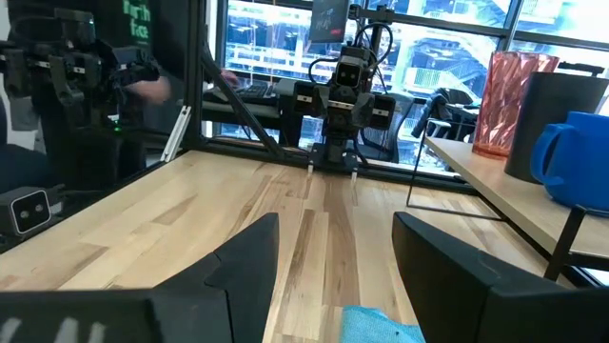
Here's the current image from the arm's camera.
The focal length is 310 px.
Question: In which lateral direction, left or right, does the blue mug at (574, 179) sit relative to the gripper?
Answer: Should be right.

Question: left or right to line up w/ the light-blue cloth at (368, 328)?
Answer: Right for the light-blue cloth at (368, 328).

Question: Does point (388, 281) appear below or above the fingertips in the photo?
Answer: In the photo, point (388, 281) is below the fingertips.

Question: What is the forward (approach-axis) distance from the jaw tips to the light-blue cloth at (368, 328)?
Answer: 0.132 meters or so.

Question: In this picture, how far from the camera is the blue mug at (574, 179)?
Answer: 0.297 meters or so.

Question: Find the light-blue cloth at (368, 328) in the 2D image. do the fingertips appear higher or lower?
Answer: The fingertips are higher in the 2D image.

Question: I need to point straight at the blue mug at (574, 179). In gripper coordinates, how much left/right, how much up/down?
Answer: You'd move 0.247 meters right and 0.055 meters down.

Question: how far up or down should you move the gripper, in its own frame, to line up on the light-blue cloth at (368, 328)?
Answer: Just 0.193 meters down.

